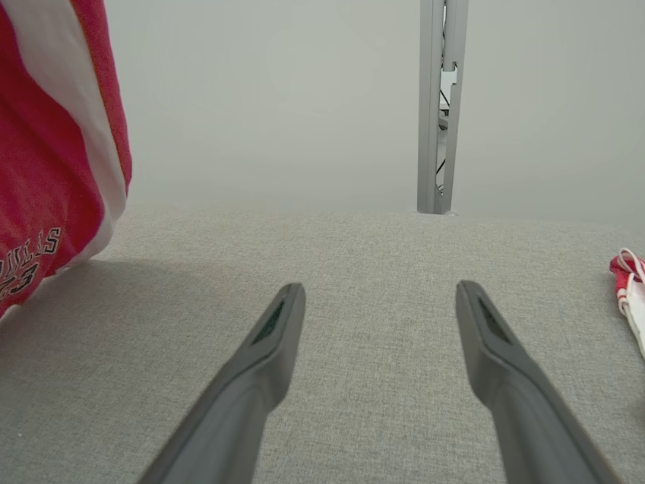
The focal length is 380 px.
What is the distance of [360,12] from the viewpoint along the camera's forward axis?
2.010ft

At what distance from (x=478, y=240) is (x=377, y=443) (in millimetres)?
238

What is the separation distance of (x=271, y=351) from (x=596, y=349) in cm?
22.6

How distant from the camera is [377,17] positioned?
0.607 m

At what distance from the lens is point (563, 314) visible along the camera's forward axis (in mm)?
240

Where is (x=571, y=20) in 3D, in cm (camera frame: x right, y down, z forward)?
(37.0, -33.3, 52.2)

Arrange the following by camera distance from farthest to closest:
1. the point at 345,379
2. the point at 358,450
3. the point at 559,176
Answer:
the point at 559,176, the point at 345,379, the point at 358,450

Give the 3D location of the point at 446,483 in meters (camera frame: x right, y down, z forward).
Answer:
(0.056, 0.110, 0.159)

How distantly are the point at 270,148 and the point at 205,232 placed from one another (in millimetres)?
399

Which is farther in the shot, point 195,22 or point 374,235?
point 195,22

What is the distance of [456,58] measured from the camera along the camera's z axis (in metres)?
0.603

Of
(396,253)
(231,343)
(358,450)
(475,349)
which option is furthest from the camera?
(396,253)

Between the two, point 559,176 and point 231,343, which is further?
point 559,176

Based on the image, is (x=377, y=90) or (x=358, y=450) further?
(x=377, y=90)

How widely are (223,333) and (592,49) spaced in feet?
2.139

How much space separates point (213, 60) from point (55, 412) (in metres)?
0.667

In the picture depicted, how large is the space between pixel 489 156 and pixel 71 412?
66.7 centimetres

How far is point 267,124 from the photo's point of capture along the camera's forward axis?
756mm

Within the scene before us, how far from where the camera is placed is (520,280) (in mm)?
282

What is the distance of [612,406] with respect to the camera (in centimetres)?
17.5

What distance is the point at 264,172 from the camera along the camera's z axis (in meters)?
0.808

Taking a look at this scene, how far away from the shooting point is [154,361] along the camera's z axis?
251 mm

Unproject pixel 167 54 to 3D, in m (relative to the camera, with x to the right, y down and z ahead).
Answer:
(-0.287, -0.351, 0.758)
